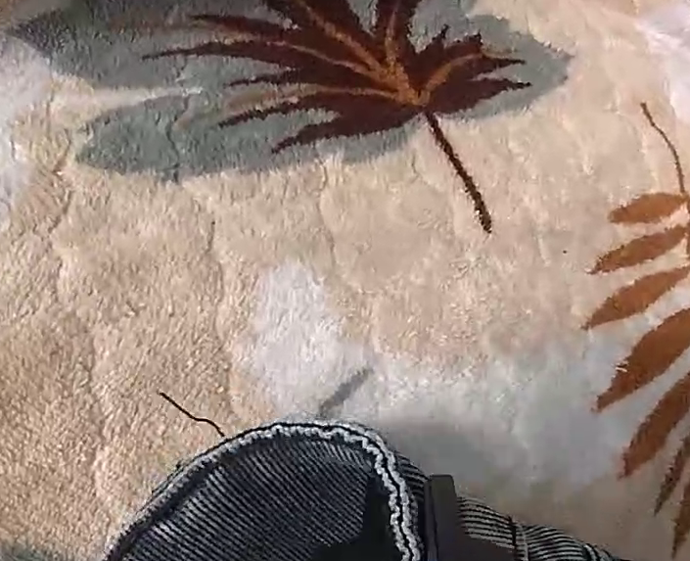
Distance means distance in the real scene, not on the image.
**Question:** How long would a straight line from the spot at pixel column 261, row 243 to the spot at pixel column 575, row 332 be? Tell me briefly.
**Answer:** Best guess: 3.5 in.

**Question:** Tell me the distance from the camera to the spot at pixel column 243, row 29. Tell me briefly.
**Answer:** 6.3 in or so.

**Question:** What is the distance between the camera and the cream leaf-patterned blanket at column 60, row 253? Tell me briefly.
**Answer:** Estimated at 4.8 in.

